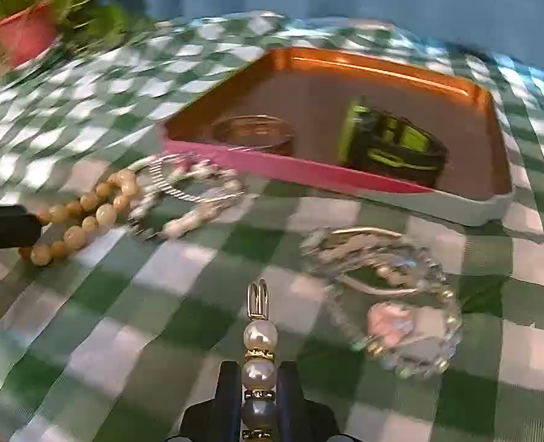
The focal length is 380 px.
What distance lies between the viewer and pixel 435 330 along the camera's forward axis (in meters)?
0.144

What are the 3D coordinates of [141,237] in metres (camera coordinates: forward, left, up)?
(0.201, 0.072, -0.008)

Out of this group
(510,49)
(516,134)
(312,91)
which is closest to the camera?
(516,134)

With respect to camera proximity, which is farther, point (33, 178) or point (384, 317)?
point (33, 178)

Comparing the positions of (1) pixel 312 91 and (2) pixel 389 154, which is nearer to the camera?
(2) pixel 389 154

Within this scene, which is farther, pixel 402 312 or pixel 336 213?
pixel 336 213

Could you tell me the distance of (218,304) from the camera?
16.3 centimetres

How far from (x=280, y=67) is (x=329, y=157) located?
216mm

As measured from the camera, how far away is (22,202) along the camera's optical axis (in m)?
0.243

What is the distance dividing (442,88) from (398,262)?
11.23 inches

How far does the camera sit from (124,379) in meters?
0.135

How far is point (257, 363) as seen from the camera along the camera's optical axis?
109mm

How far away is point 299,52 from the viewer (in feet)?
1.393

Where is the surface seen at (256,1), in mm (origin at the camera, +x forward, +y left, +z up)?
(616, 24, 413)

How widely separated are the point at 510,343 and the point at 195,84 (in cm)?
36.1

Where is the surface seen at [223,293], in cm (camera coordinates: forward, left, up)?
(16.8, 2.2, -3.3)

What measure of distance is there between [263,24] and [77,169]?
43.8 cm

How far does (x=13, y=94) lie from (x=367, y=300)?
0.617 meters

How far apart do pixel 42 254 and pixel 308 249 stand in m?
0.149

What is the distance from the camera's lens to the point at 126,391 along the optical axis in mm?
131

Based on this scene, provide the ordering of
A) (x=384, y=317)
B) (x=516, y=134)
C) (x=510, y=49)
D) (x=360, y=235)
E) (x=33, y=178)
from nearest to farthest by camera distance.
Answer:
(x=384, y=317)
(x=360, y=235)
(x=33, y=178)
(x=516, y=134)
(x=510, y=49)

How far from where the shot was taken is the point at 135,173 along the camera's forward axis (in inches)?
9.85

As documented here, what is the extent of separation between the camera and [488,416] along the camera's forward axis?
0.112m
